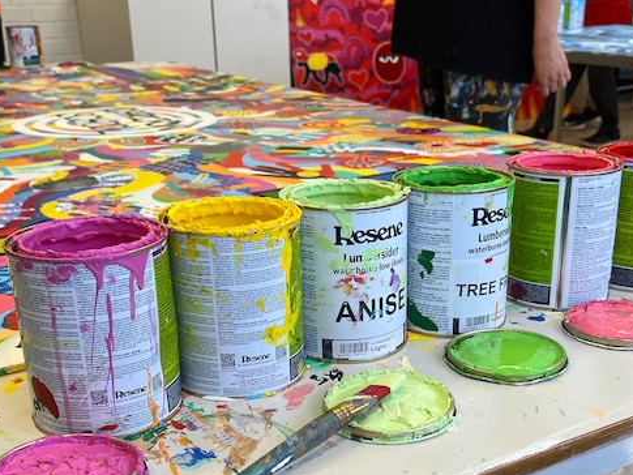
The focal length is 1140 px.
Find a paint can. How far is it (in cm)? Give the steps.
Location: (95, 322)
Opposite edges: (77, 218), (116, 432)
Size in the image = √((116 - 77)² + (432 - 218)²) = 218 px
Real size ≈ 13.7 cm
Distance = focal length × real size / size in the image = 1140 × 13.7 / 218 = 71.6 cm
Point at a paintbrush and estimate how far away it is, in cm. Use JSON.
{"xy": [266, 465], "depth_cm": 68.4}
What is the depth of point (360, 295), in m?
0.816
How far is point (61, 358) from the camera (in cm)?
71.2
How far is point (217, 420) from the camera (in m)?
0.763
